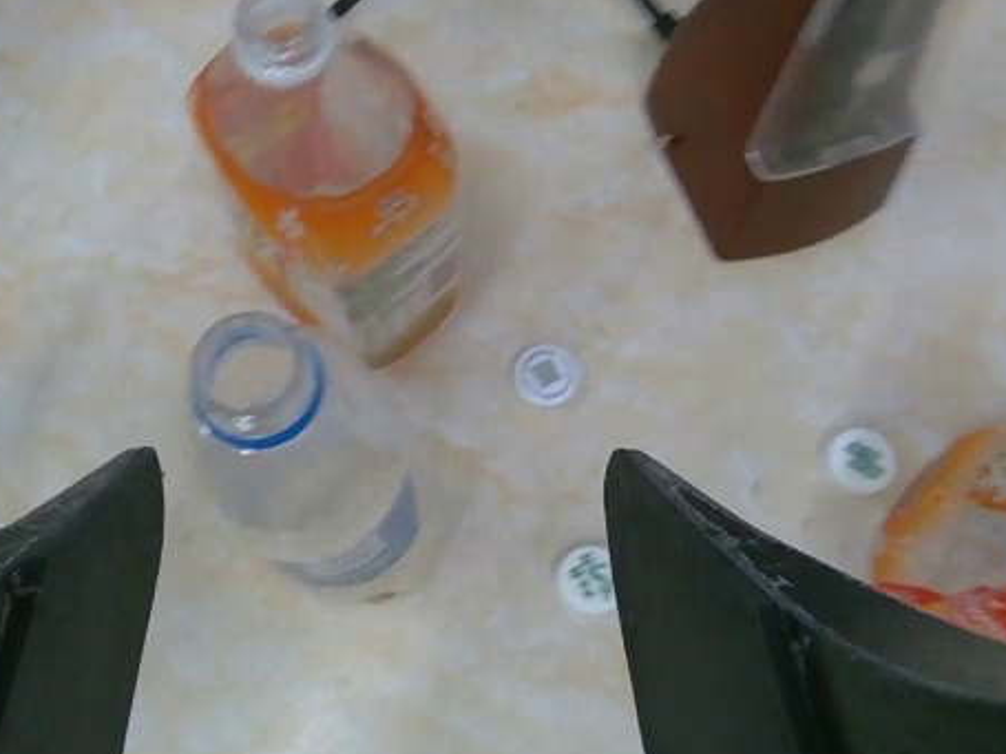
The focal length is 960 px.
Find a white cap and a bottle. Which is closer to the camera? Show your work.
White cap: pixel (861, 458), depth ≈ 41.8 cm
Bottle: pixel (315, 118), depth ≈ 30.9 cm
Comparison: 30.9 < 41.8
Closer to the camera: bottle
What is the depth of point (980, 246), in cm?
46.0
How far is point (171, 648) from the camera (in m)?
0.412
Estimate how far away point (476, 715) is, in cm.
39.8
